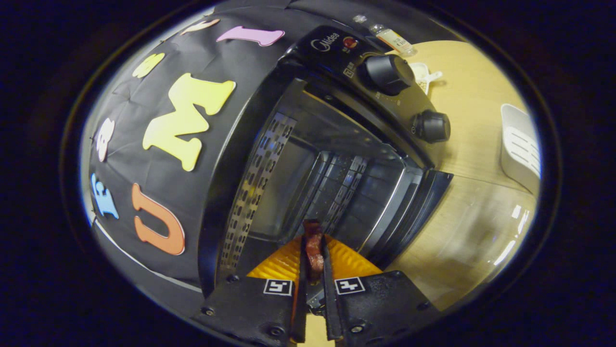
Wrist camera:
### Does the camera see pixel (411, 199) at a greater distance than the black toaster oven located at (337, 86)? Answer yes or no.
Yes

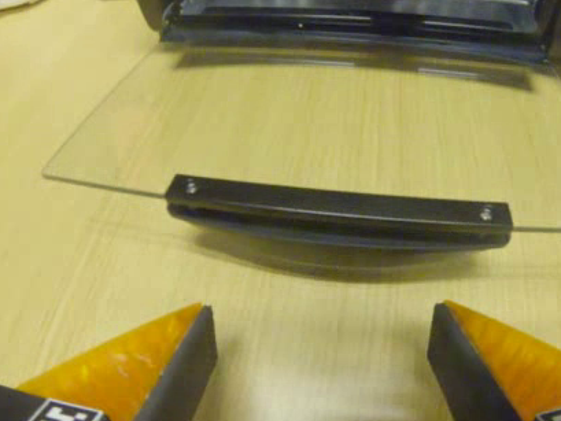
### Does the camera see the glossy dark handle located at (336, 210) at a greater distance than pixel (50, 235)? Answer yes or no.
No

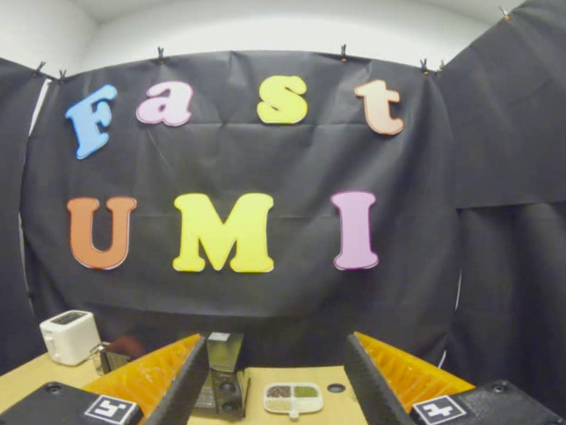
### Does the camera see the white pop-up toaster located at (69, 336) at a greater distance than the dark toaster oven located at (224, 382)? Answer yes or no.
Yes

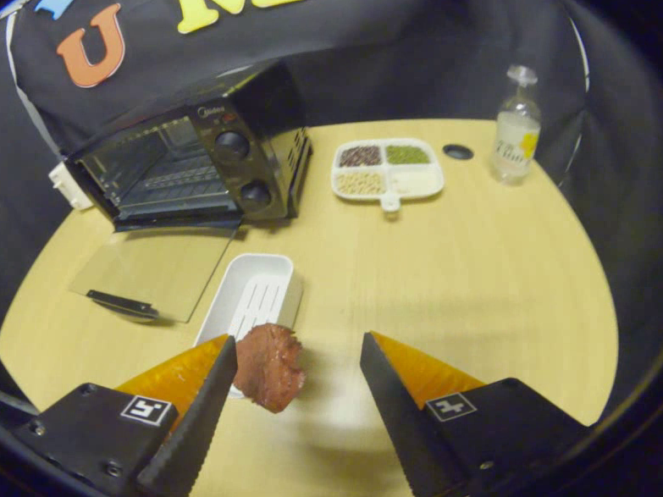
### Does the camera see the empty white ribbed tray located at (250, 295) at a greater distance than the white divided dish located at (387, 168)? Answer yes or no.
No

